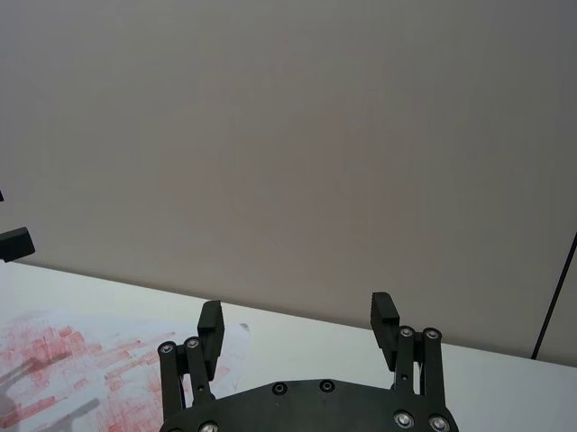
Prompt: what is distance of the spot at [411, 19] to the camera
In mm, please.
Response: 300 mm

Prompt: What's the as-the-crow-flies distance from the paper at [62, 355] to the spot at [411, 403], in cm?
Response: 40.0 cm

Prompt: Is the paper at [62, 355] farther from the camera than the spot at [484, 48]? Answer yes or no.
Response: Yes

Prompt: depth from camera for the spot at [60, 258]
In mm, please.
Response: 538 mm

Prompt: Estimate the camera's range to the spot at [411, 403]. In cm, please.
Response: 9.7 cm

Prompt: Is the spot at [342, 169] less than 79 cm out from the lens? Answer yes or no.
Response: Yes

